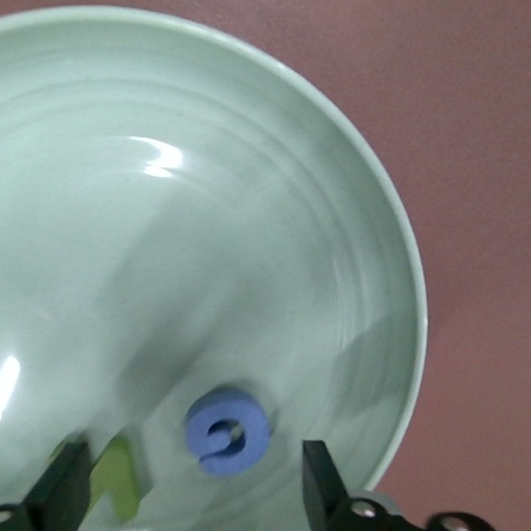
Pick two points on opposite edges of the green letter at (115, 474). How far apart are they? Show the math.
Real size ≈ 3.1 cm
Opposite edges: (114, 516), (117, 435)
Size in the image = sqrt((117 - 114)^2 + (516 - 435)^2) = 81 px
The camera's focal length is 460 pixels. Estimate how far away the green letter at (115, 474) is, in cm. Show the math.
Distance from the camera = focal length * real size / size in the image = 460 * 3.1 / 81 = 17.6 cm
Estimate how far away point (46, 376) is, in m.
0.17
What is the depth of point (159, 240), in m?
0.16
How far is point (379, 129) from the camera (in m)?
0.16
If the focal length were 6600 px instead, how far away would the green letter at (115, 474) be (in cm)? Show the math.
Distance from the camera = focal length * real size / size in the image = 6600 * 3.1 / 81 = 252.6 cm
